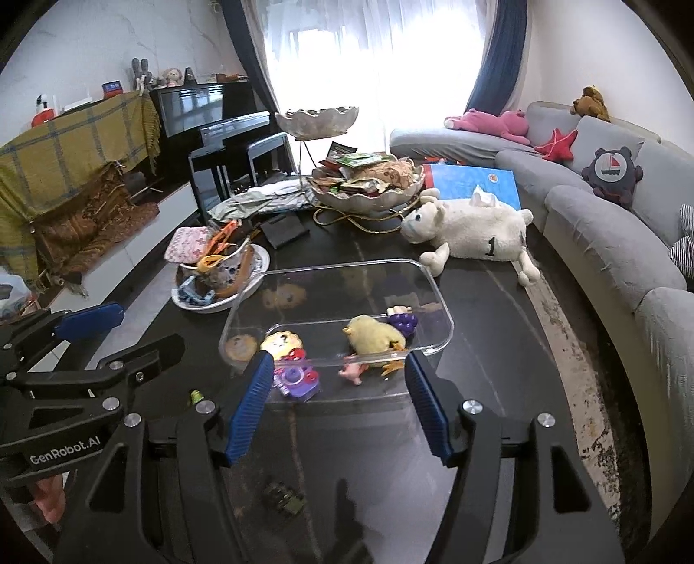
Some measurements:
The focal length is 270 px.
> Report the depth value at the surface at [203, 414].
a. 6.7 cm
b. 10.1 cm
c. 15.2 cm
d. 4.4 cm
a
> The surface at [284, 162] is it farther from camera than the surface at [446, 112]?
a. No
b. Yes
b
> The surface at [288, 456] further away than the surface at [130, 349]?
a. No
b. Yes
b
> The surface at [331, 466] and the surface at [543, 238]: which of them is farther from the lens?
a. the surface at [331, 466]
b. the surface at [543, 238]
b
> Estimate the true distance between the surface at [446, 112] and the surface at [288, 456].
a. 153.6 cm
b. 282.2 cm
b
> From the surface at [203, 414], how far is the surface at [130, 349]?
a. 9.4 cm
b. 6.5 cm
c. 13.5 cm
b
